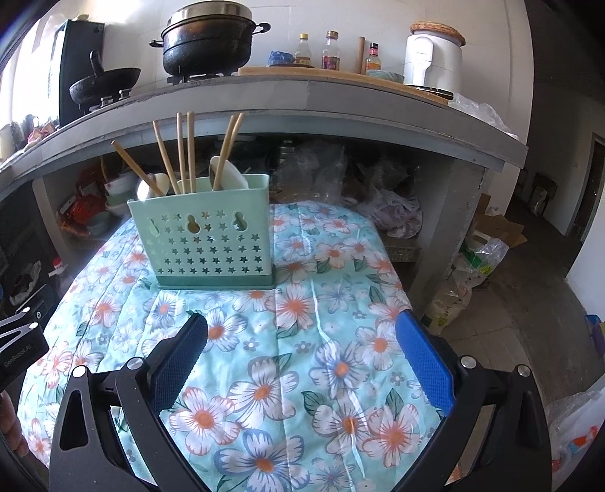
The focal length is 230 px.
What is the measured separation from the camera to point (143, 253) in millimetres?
358

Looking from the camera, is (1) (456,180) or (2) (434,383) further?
(1) (456,180)

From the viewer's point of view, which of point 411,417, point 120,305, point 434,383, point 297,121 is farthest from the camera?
point 297,121

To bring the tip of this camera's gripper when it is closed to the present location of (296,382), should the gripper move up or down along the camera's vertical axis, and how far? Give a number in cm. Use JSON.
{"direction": "down", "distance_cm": 9.6}

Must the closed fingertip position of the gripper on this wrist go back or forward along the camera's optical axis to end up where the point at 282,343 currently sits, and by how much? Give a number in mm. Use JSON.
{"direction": "forward", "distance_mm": 117}

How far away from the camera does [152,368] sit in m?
0.064

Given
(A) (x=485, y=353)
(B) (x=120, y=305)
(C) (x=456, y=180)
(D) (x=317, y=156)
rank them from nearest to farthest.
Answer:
(B) (x=120, y=305) → (C) (x=456, y=180) → (D) (x=317, y=156) → (A) (x=485, y=353)

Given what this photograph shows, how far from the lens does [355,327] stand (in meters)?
0.274

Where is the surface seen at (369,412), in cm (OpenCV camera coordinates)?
(7.0, 16.3, 18.5)

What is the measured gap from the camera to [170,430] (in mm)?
144

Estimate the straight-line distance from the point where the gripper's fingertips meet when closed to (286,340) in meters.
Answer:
0.139

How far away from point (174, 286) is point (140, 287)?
0.061 metres

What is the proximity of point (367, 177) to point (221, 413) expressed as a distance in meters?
0.745

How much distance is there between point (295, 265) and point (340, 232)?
0.132m

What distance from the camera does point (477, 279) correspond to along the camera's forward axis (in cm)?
68.2

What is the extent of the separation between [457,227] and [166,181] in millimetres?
715

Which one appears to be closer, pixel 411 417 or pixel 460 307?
pixel 411 417

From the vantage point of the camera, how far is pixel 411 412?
0.181 m

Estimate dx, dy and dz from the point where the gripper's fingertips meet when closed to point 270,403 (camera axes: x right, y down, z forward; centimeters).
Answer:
(-2.8, 10.8, 5.5)

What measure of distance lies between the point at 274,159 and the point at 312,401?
861 millimetres

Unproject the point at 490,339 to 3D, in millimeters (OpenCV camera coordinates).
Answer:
(899, 421, 757)

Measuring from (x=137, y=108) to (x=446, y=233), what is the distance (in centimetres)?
83.8

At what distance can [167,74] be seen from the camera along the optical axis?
68.5 centimetres

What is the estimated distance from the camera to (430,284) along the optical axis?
707 mm

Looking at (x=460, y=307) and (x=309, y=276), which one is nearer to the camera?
(x=309, y=276)

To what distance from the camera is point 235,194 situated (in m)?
0.237

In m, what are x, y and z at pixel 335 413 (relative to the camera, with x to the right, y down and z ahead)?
(0.035, 0.158, 0.183)
